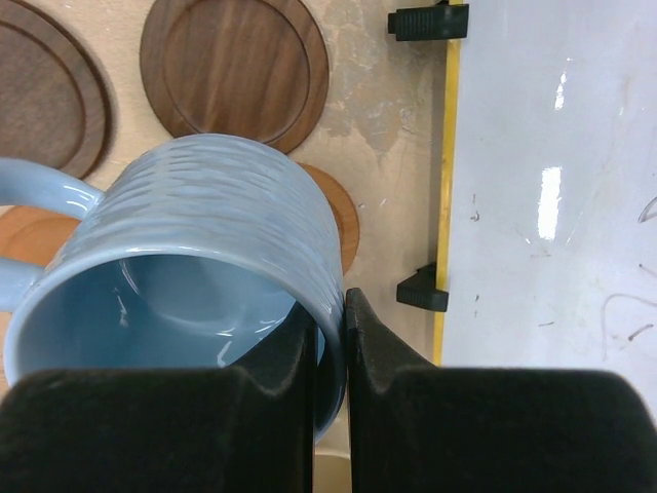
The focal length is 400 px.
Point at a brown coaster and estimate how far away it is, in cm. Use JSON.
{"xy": [236, 67], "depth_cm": 19.3}
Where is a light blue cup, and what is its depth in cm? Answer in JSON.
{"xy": [218, 290], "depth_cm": 16.8}
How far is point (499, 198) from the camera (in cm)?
21.0
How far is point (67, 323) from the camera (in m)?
0.121
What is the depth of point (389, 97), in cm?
21.7
